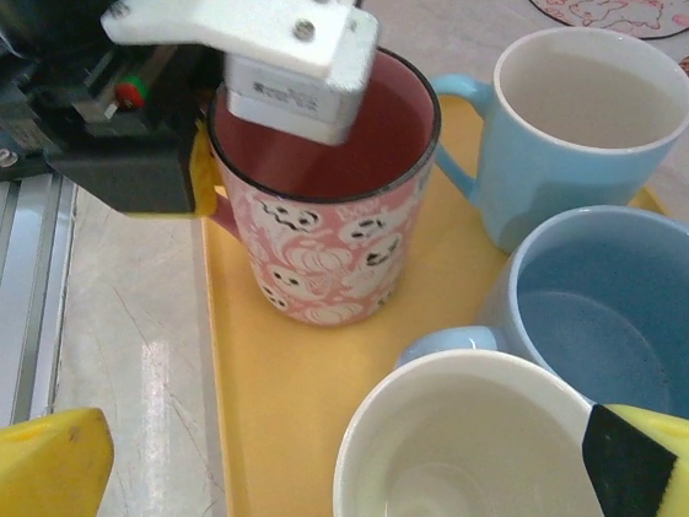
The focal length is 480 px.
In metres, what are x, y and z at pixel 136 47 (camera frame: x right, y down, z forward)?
(-0.062, -0.064, 0.143)

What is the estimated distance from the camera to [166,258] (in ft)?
0.975

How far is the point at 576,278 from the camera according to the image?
0.799 feet

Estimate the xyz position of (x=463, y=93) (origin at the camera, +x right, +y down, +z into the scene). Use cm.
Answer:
(5.6, -7.8, 22.7)

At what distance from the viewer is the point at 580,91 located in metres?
0.248

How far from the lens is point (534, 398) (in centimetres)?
14.9

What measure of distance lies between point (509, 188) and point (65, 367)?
252 mm

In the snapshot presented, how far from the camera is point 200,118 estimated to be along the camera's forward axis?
179 millimetres

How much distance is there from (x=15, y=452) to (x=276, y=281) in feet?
0.508

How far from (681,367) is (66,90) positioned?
0.264m

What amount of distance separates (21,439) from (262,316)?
0.195m

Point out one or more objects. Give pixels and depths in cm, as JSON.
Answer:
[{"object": "white cup", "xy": [475, 472], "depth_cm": 20.9}, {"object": "blue cup", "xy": [617, 305], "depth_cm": 24.7}, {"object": "yellow tray", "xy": [279, 384], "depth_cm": 24.9}]

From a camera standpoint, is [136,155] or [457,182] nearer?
[136,155]

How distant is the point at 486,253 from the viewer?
0.286m

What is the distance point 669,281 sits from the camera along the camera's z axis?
20.6 centimetres

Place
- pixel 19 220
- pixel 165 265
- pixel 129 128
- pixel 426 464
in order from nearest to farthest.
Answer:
1. pixel 129 128
2. pixel 426 464
3. pixel 165 265
4. pixel 19 220

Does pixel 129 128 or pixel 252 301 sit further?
pixel 252 301

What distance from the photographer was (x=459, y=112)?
348 mm
